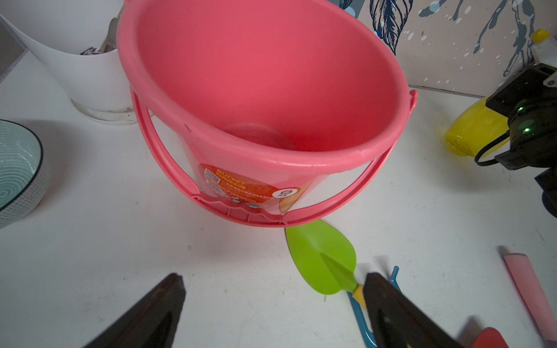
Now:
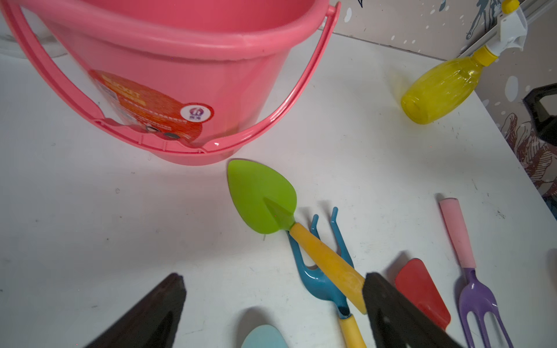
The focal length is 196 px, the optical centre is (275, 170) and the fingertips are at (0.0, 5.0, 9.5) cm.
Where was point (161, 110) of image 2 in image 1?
[256, 192]
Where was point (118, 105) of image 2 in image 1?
[214, 184]
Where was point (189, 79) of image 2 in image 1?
[293, 176]
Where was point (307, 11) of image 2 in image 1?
[392, 121]
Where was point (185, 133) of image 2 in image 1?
[267, 205]
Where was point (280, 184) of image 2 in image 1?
[336, 239]
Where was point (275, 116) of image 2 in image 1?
[352, 189]
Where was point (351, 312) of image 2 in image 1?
out of view
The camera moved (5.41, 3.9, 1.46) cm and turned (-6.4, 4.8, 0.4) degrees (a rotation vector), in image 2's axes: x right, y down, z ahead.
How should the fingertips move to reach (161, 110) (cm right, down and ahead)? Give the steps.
Same point in image 1: (256, 192)
Lens distortion: small
Without the rotation = (256, 192) rotated by (6.4, -4.8, -0.4) degrees = (239, 170)
Shift in x = 239 - 161 = 78 px
Pixels from centre = 239 - 275 = -36 px
Depth = (focal length * move right - pixels from centre * move ahead) / shift = (196 * 5.41 - (-36) * 1.46) / 78 = (1060.36 - (-52.56)) / 78 = 1112.92 / 78 = 14.3 cm
Right of the camera ~ -8.3 cm
Down from the camera ~ -4.0 cm
Offset = (right, down, depth) - fingertips = (-8.3, -4.0, 14.3) - (0.0, 5.0, 9.5) = (-8.3, -9.0, 4.8) cm
Is that point where the fingertips would close? no
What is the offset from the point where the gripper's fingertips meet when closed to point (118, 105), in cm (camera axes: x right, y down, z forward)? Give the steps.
Same point in image 1: (214, 184)
Lens distortion: small
Without the rotation = (214, 184) rotated by (6.4, -4.8, -0.4) degrees = (196, 163)
Shift in x = 196 - 118 = 78 px
Pixels from centre = 196 - 275 = -79 px
Depth = (focal length * move right - pixels from centre * move ahead) / shift = (196 * 5.41 - (-79) * 1.46) / 78 = (1060.36 - (-115.34)) / 78 = 1175.7 / 78 = 15.1 cm
Right of the camera ~ -12.1 cm
Down from the camera ~ -4.6 cm
Offset = (right, down, depth) - fingertips = (-12.1, -4.6, 15.1) - (0.0, 5.0, 9.5) = (-12.1, -9.6, 5.6) cm
Is that point where the fingertips would close? no
